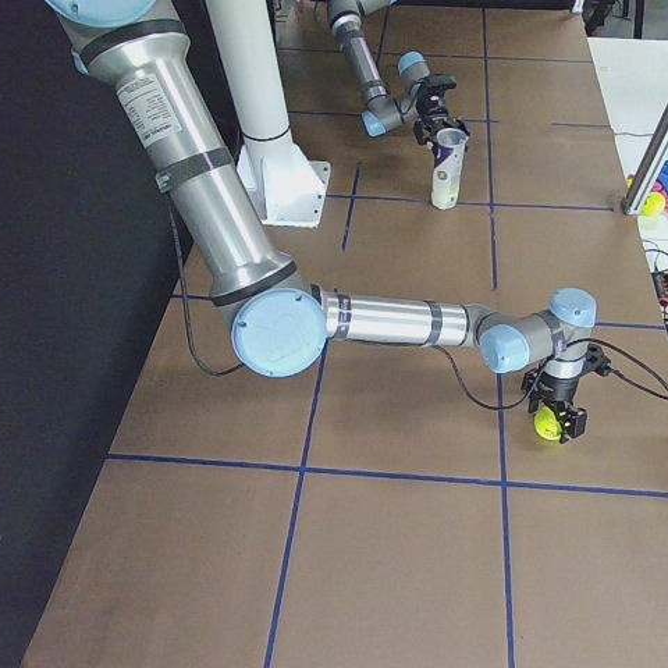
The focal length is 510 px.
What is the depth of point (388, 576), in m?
0.91
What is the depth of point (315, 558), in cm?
92.9
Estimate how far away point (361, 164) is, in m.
1.57
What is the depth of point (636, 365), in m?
1.16
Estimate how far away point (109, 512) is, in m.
0.98
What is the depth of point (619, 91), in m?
1.99
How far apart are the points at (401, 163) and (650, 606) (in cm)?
127.0
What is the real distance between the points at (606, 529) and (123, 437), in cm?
97.0
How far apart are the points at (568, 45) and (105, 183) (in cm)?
174.5
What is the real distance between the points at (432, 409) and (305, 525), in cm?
34.1
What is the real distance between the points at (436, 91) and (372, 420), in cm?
83.8
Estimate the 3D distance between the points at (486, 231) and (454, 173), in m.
0.18
